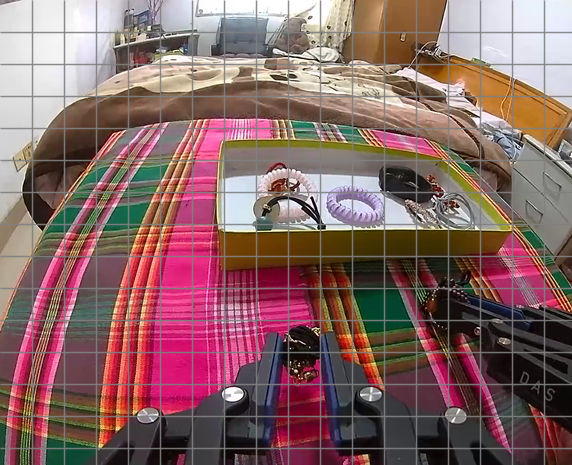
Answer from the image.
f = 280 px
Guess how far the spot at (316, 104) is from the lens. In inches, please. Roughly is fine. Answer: ~30 inches
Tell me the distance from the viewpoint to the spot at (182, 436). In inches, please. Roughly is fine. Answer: ~2 inches
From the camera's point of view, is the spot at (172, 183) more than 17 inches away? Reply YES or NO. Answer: NO
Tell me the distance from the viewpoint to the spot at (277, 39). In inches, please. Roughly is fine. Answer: ~87 inches
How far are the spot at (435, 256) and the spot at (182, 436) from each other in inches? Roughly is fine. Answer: ~9 inches
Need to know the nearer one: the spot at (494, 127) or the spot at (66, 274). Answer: The spot at (66, 274)
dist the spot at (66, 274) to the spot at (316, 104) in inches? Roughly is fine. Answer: ~31 inches
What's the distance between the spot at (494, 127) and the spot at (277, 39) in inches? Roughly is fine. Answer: ~82 inches
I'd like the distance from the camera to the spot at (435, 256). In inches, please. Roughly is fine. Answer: ~9 inches
